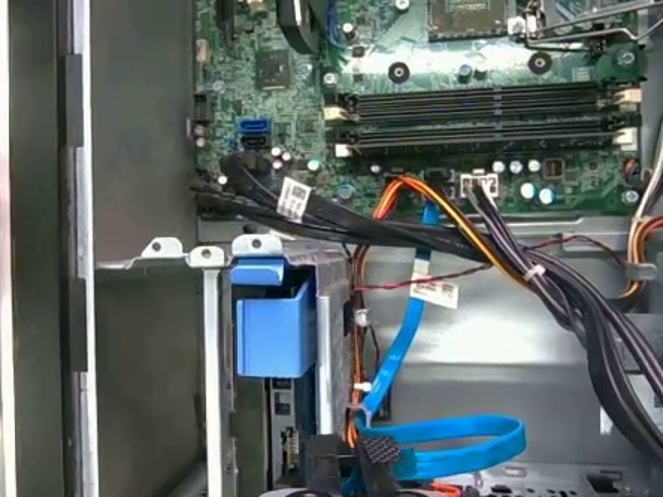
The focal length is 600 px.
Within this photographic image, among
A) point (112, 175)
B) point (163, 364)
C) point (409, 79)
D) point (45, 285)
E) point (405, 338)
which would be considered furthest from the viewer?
point (409, 79)

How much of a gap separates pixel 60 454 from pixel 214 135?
20.5 cm

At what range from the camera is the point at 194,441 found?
0.343 metres

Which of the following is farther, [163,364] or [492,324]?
[492,324]

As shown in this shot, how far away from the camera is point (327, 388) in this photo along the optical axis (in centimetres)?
20.9

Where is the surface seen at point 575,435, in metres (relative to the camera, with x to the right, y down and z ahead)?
(0.136, 0.104, 0.336)

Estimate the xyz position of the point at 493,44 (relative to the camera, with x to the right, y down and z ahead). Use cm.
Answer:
(8.8, -11.2, 32.3)

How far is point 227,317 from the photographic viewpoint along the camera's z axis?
0.209m

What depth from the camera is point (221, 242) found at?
1.182ft

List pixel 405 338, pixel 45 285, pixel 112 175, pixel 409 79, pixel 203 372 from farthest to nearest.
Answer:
1. pixel 203 372
2. pixel 409 79
3. pixel 405 338
4. pixel 112 175
5. pixel 45 285

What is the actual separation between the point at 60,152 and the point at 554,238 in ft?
0.822

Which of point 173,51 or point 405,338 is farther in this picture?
point 173,51

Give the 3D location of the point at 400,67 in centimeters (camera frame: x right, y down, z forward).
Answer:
(3.9, -10.1, 33.1)

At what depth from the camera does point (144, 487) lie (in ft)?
0.882

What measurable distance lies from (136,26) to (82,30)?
77 millimetres

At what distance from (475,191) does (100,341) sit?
7.32 inches

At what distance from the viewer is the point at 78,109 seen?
0.197m

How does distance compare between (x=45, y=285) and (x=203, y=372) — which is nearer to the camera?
(x=45, y=285)

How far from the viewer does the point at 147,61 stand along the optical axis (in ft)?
0.926

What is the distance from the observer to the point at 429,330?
1.143 ft

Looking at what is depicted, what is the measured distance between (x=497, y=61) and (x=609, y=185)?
8.9cm

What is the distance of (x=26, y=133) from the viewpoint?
7.64 inches

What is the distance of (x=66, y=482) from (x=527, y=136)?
25.1 cm
